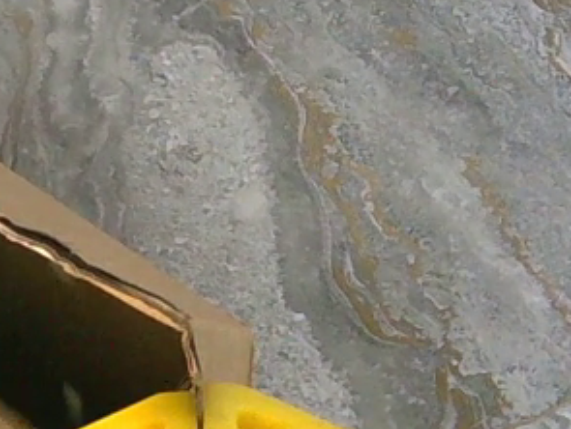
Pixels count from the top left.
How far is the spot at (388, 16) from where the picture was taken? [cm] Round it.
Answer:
25
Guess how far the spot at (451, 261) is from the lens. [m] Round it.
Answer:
0.24
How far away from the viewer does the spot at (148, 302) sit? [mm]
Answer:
96
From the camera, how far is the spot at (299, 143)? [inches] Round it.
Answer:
10
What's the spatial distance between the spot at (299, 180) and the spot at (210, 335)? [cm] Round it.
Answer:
16
